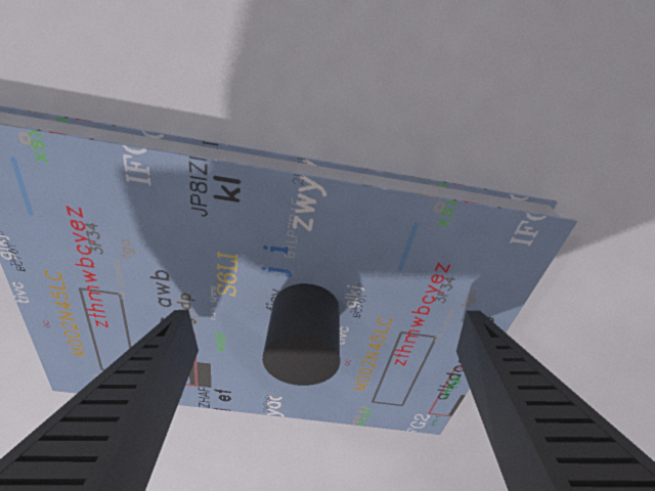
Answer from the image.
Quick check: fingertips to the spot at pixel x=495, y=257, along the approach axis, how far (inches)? The spot at pixel x=495, y=257: 0.3 inches.
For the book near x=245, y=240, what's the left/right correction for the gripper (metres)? Roughly 0.025 metres left.
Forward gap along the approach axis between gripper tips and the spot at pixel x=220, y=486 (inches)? Looks like 1.3 inches.
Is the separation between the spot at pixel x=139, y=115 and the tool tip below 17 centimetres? Yes.
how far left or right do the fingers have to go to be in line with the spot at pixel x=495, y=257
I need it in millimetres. It comes to 52 millimetres right.
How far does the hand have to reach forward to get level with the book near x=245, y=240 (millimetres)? 8 millimetres ahead.
